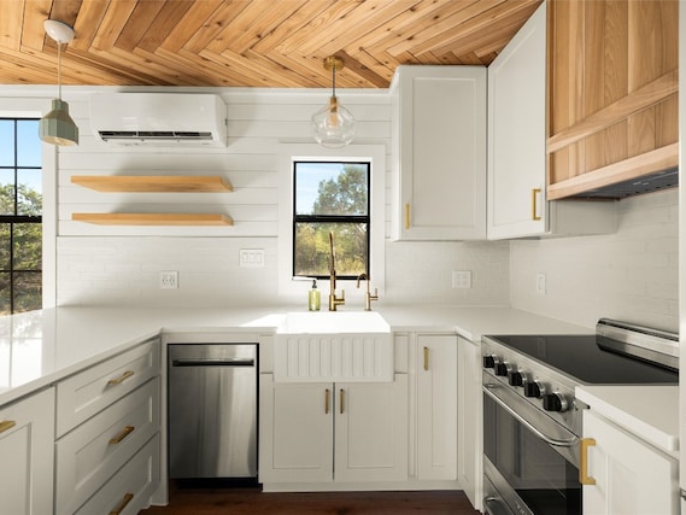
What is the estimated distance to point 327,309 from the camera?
103 inches

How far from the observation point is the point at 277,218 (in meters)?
2.68

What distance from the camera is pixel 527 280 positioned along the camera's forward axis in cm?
252

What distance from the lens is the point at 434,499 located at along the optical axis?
2083 mm

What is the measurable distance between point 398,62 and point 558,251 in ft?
4.31

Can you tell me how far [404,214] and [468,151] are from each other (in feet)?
1.60

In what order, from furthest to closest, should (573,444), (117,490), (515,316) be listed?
(515,316)
(117,490)
(573,444)

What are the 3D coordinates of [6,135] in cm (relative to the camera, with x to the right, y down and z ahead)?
(-223, -81, 275)

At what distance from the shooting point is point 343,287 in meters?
2.69

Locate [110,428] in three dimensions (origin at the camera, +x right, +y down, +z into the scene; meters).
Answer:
(-0.87, 0.64, 1.55)

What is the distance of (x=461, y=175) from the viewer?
2308 millimetres

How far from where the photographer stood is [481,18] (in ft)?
6.12

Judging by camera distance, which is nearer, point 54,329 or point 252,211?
point 54,329

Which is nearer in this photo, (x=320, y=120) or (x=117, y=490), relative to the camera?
(x=117, y=490)

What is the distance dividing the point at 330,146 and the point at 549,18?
3.66 ft

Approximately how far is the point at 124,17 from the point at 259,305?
1657 millimetres

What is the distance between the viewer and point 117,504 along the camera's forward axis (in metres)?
1.61

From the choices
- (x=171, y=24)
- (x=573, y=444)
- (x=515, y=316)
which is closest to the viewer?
(x=573, y=444)

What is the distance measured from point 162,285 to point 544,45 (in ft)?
7.87

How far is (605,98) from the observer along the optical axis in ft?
4.41

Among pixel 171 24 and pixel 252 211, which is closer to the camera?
pixel 171 24

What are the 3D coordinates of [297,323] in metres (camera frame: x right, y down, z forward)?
(-0.26, 0.38, 2.38)

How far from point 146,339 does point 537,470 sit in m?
1.58
